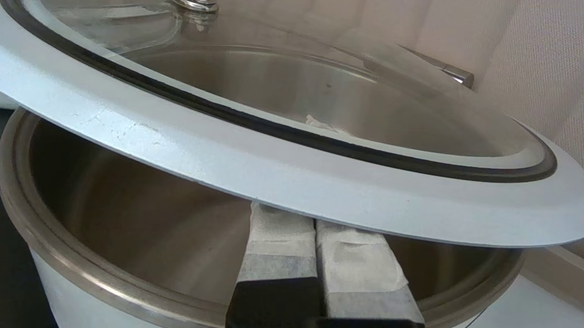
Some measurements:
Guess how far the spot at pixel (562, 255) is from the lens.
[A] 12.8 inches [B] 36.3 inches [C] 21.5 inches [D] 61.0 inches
[A]
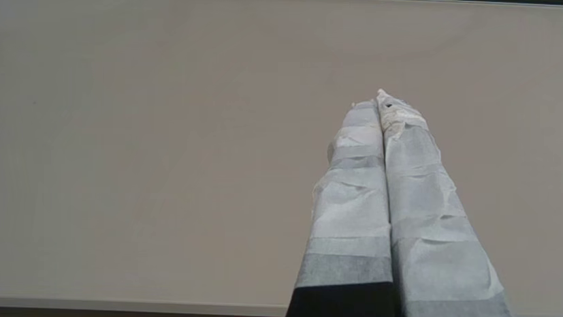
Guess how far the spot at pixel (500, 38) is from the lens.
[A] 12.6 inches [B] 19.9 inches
[A]
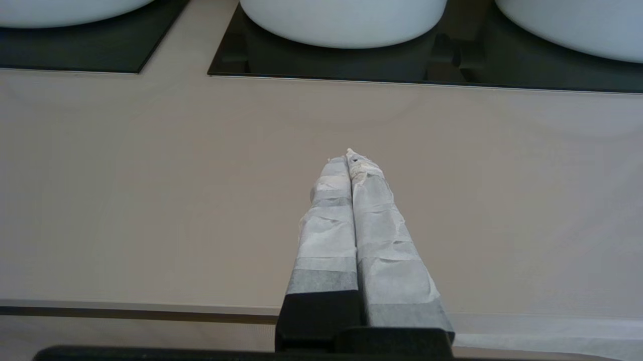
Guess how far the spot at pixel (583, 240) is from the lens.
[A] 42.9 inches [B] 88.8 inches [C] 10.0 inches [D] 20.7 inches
[C]
